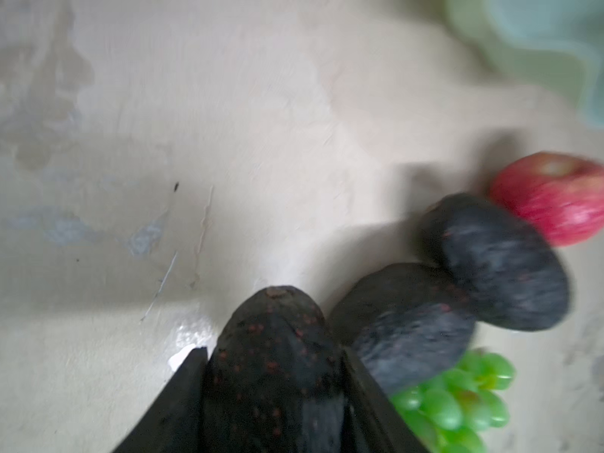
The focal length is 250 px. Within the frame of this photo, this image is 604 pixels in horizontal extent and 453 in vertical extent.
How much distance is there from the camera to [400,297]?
0.140 metres

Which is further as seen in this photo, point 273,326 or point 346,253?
point 346,253

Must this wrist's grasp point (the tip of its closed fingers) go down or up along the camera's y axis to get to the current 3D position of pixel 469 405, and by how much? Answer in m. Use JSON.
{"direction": "down", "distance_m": 0.049}

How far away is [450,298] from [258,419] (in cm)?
11.2

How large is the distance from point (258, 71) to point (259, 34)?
0.019 m

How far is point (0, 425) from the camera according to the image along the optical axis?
4.40 inches

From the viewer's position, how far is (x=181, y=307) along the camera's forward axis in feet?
0.450

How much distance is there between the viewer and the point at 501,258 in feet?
0.477

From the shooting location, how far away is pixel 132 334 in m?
0.129

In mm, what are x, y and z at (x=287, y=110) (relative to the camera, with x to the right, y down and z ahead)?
(-10, -64, 148)

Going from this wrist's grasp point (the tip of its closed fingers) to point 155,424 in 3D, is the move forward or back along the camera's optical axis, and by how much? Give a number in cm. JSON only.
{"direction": "back", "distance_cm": 3.6}

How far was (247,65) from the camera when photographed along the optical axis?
0.137 meters

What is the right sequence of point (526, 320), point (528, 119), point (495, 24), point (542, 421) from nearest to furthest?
point (495, 24)
point (526, 320)
point (528, 119)
point (542, 421)

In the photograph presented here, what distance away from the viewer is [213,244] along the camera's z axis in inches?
5.51

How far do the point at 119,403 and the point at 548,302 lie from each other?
0.231 metres

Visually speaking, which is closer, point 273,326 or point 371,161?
point 273,326

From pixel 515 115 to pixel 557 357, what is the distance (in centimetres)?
20.1

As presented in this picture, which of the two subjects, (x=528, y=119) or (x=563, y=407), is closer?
(x=528, y=119)

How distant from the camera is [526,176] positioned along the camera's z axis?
175 mm

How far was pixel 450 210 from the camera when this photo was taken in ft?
0.505

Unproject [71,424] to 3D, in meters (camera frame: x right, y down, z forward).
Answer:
(-0.122, 0.099, 0.123)

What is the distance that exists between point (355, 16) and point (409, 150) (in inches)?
3.35

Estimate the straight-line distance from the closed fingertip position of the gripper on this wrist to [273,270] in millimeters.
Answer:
65

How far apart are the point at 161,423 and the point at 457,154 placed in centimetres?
21.8

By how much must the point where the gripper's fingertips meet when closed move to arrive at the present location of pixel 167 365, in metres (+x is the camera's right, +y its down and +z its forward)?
(-0.065, 0.025, 0.043)

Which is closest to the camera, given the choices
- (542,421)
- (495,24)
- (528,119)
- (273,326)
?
(273,326)

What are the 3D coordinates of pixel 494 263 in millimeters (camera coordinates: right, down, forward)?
(99, 18, 146)
